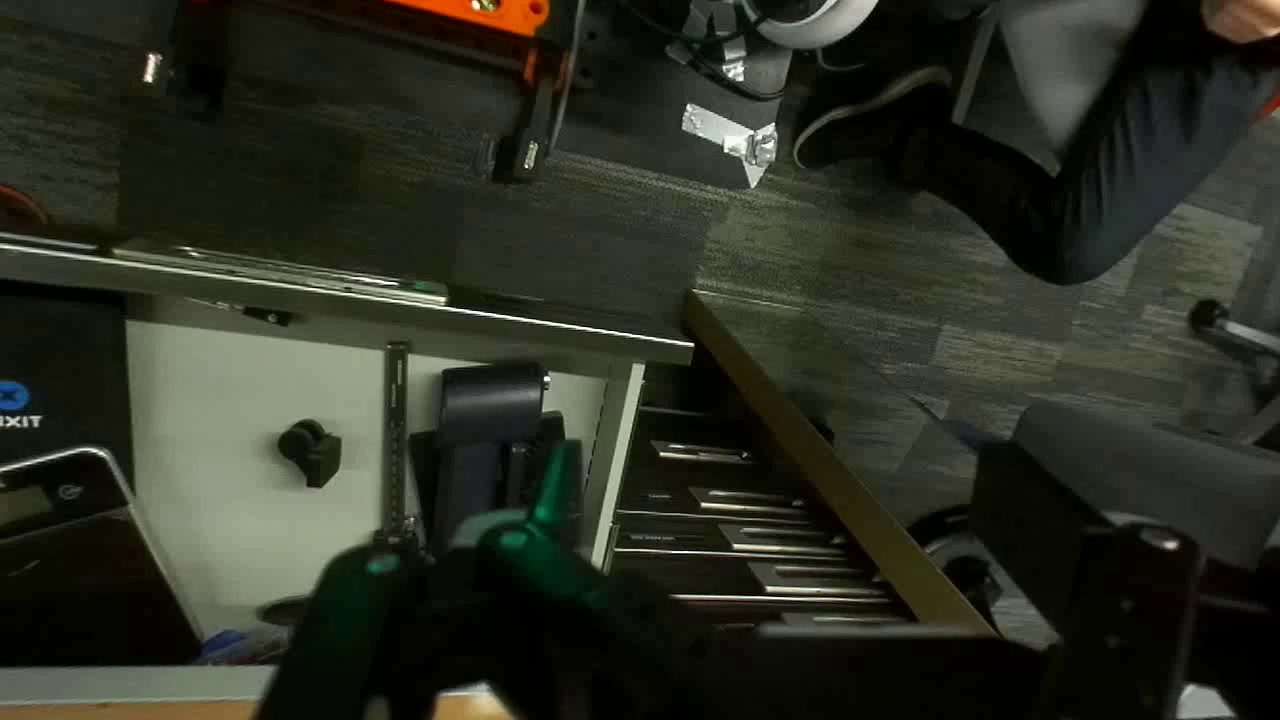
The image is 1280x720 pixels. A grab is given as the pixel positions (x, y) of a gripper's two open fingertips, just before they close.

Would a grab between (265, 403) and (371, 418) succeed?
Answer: No

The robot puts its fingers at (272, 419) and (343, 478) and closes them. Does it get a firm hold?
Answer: Yes

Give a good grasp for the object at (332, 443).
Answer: [[274, 471], [359, 415]]

